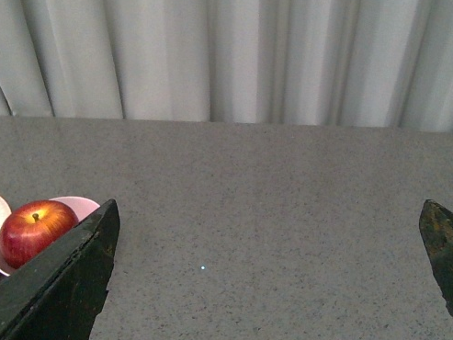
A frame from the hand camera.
### Along the approach direction, how far is the apple past the fingertips? A rough figure will do.
Approx. 20 cm

### Along the approach direction, how far is the small pale pink bowl near 82,205 past the fingertips? A rough figure will do.
Approx. 27 cm

### Which way should I jog the tool to line it up with the small pale pink bowl near 82,205, left or right?
Left

### lateral/vertical alignment correction for the apple
A rough figure will do.
Left: 21 cm / down: 21 cm

